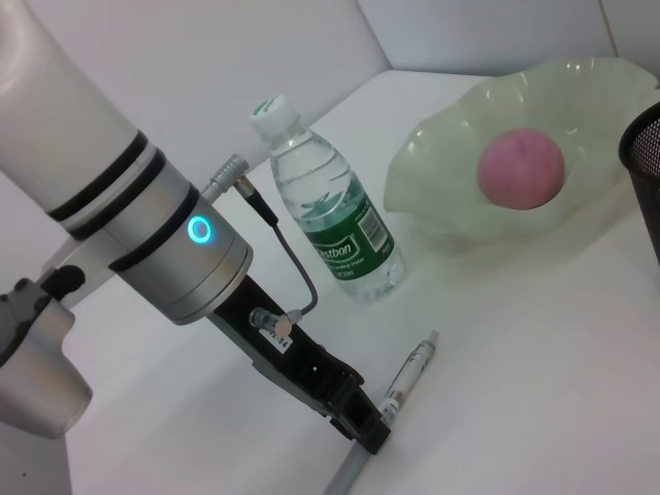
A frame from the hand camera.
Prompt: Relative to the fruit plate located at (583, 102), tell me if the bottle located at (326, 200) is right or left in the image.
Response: left

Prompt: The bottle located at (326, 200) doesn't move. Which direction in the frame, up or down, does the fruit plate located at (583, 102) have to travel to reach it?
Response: down

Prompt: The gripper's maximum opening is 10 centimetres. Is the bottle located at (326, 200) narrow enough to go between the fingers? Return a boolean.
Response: true

